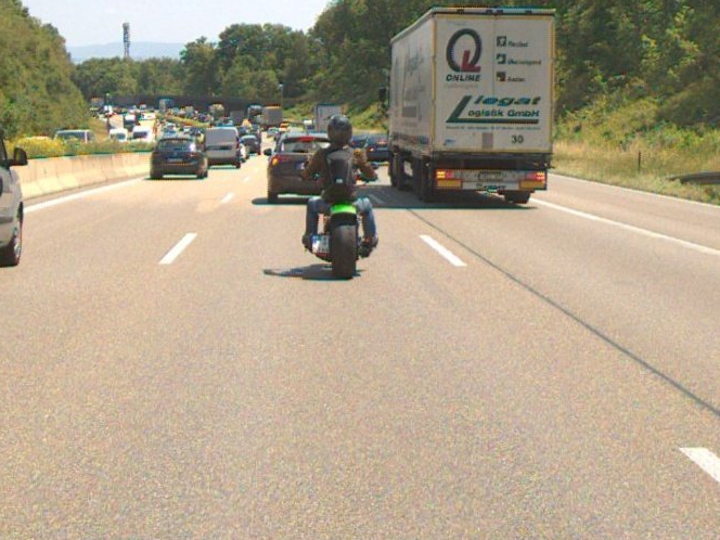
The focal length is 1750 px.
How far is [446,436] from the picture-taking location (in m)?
8.87

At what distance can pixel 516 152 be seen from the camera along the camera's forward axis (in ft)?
118

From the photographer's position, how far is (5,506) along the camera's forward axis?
7104 millimetres

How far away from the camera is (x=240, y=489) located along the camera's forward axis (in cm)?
754

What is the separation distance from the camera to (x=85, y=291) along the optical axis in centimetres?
1650

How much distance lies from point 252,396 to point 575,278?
9.07 m

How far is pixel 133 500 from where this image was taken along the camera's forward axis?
23.8 ft

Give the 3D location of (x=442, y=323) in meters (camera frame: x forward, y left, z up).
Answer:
(13.96, -0.66, -0.40)

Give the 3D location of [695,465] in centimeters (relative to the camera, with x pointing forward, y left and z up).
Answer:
(813, -153, -85)

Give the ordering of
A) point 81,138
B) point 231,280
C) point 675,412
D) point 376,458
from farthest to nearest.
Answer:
1. point 81,138
2. point 231,280
3. point 675,412
4. point 376,458

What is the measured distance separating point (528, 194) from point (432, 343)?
26.5 metres

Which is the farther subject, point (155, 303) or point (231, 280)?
point (231, 280)

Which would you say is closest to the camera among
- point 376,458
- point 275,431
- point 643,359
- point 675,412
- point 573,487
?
point 573,487

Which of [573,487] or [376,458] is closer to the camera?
[573,487]

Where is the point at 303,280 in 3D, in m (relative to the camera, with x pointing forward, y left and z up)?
(17.93, 0.58, -0.10)

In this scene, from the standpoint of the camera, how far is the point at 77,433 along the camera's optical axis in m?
8.91

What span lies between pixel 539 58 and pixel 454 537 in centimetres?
2977

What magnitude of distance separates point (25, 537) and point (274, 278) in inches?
458

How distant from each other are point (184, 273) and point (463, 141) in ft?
58.9

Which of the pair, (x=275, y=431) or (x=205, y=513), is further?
(x=275, y=431)

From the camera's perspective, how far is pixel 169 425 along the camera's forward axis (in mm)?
9163

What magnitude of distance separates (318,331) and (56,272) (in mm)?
5836

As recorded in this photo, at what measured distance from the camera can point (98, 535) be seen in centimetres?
683
